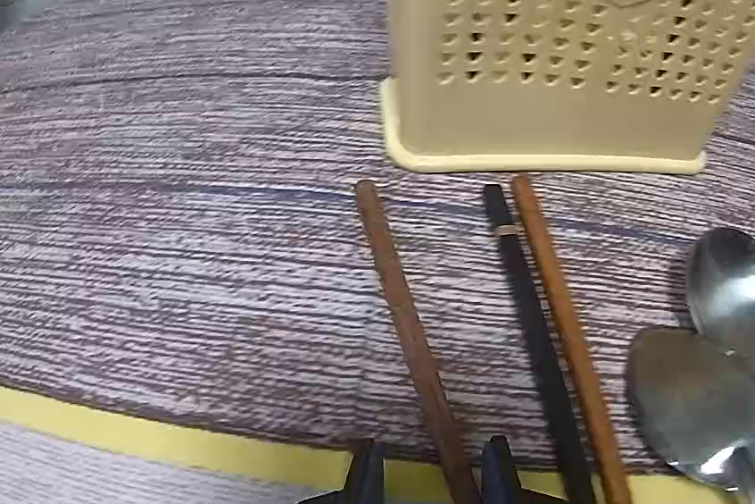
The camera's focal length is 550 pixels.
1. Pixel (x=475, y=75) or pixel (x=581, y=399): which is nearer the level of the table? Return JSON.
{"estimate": "pixel (x=581, y=399)"}
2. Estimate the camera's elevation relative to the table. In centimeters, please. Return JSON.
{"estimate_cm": 12.7}
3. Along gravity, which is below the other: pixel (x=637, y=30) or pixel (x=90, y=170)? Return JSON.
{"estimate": "pixel (x=90, y=170)"}
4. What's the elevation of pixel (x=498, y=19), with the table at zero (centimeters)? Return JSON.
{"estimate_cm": 5.9}
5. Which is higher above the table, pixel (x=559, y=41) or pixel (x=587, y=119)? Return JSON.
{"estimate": "pixel (x=559, y=41)"}
